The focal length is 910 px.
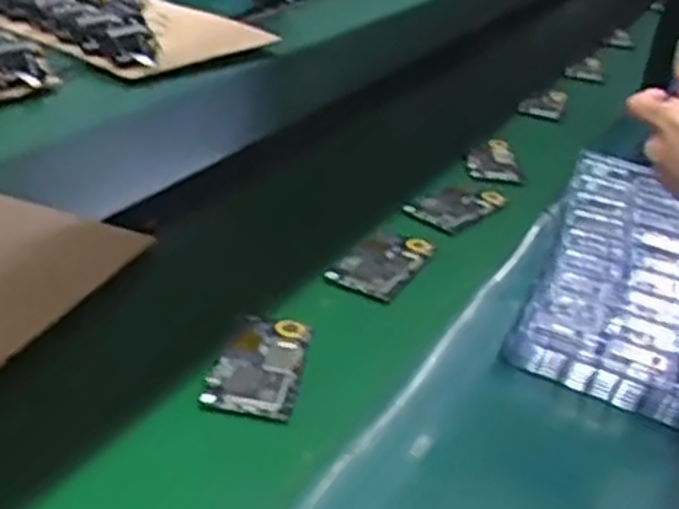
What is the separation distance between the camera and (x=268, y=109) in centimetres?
139.5

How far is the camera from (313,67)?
142.9cm

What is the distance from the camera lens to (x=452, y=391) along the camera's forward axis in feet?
2.292

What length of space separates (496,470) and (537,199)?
447 mm

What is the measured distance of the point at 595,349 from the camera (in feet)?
2.401

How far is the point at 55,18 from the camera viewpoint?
1.281 meters

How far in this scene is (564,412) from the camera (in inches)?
28.07

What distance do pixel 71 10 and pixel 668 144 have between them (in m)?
0.910

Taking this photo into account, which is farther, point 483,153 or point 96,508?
point 483,153

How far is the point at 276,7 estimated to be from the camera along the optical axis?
1.603 metres

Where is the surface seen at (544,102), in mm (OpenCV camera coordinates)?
(293, -217, 1291)

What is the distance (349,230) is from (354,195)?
6.4cm

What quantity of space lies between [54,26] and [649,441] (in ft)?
3.243

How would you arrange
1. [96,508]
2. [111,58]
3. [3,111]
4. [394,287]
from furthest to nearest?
[111,58] > [3,111] > [394,287] > [96,508]

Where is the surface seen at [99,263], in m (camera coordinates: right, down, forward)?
(-0.198, 0.008, 0.755)

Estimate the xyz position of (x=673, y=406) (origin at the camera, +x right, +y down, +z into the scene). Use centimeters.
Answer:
(25.8, 11.7, 69.4)

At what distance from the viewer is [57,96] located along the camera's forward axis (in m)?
1.137

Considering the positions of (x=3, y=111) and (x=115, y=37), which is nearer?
(x=3, y=111)

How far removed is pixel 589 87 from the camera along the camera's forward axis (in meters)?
1.425

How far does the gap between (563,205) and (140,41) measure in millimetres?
614

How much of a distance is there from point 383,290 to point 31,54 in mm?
581

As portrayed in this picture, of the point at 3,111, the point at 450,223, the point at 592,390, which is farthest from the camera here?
the point at 3,111

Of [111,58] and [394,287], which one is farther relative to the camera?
[111,58]
